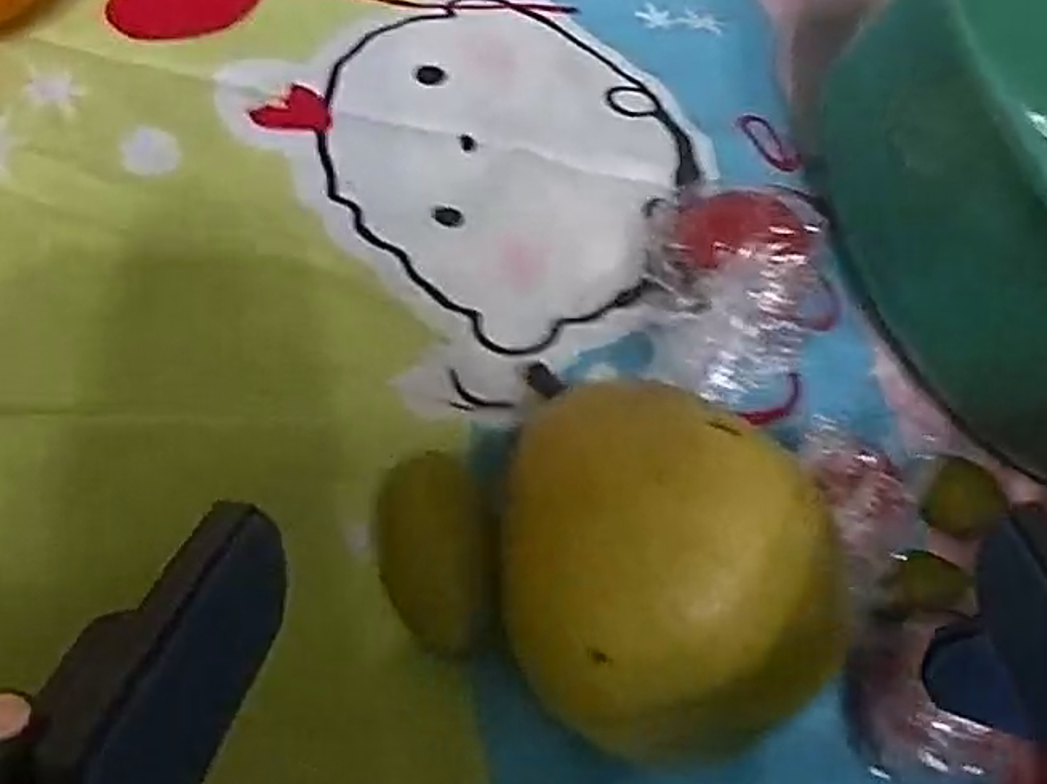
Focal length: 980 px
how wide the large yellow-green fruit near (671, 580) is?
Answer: Approximately 2.0 in.
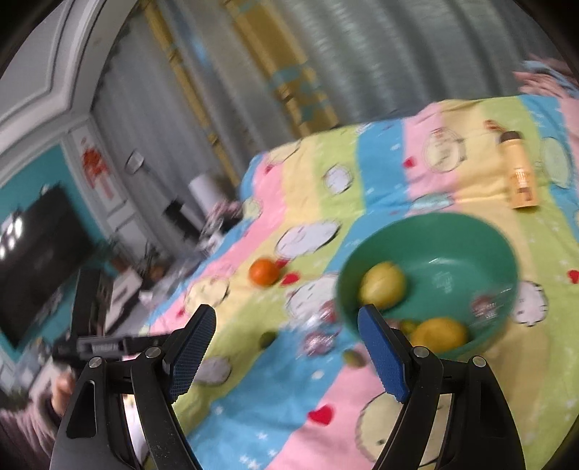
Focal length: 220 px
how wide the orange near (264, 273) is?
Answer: Approximately 2.3 in.
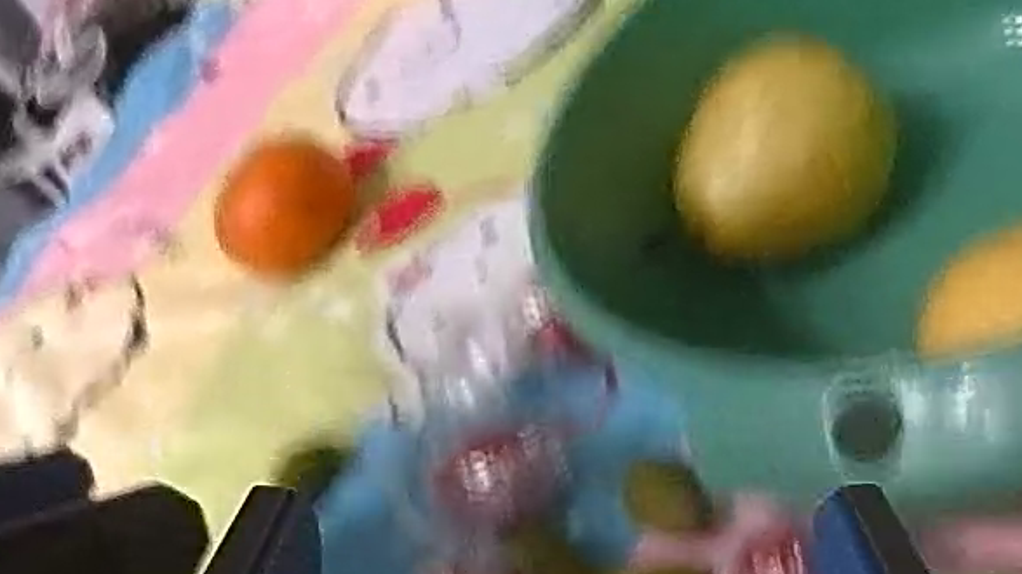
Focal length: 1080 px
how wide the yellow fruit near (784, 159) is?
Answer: Approximately 2.3 in.
